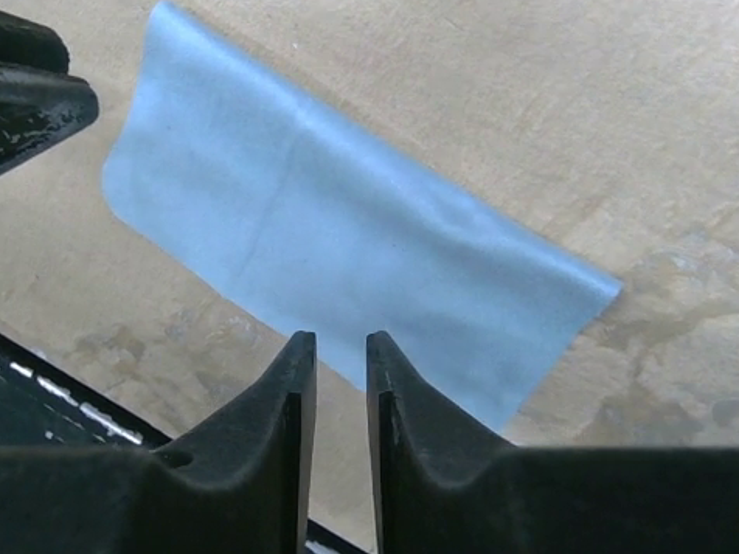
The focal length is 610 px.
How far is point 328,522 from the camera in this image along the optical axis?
8.00 inches

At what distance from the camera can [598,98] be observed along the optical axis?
14.4 cm

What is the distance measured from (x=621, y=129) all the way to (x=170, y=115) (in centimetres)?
12.1

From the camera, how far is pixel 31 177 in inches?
7.64

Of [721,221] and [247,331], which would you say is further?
[247,331]

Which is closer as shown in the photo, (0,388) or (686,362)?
(686,362)

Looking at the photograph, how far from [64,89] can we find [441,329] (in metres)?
0.110

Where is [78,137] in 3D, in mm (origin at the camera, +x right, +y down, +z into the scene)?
(-90, -43, 185)

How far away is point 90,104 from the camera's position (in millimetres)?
137

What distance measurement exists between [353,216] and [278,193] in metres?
0.023

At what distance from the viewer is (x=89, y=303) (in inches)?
7.99

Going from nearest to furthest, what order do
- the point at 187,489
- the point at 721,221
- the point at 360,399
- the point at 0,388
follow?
the point at 187,489, the point at 721,221, the point at 360,399, the point at 0,388

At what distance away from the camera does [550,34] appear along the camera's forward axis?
14.3 centimetres

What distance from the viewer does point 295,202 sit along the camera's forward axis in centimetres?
17.1

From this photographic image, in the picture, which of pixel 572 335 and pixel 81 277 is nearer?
pixel 572 335

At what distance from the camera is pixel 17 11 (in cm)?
17.7

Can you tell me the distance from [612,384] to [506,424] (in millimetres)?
31

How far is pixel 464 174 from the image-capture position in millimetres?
157

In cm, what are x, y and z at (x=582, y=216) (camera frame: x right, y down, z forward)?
(5.3, -1.5, 15.3)

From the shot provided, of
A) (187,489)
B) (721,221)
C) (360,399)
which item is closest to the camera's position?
(187,489)

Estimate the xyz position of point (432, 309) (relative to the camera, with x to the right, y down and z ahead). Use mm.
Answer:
(17, 9, 170)

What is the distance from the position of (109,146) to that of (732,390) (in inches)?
7.31
